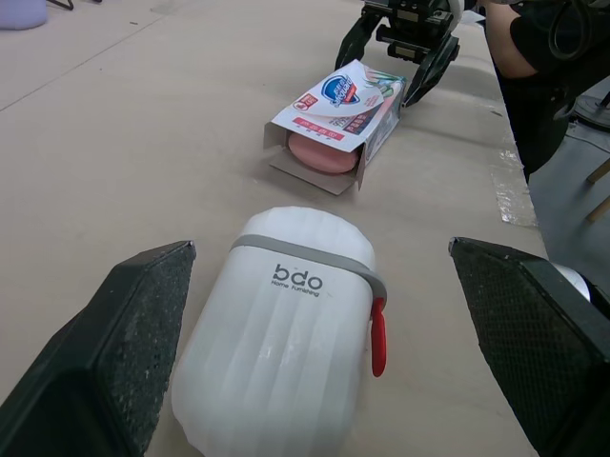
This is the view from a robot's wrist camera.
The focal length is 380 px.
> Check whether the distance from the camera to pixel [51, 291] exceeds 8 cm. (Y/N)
Y
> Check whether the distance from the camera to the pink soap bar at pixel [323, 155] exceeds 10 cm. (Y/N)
Y
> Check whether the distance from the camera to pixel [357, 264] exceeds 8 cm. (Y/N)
Y
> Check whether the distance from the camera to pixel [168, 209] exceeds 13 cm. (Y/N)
Y
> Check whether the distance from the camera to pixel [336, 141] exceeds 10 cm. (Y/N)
Y
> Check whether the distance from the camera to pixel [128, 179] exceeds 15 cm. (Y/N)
Y
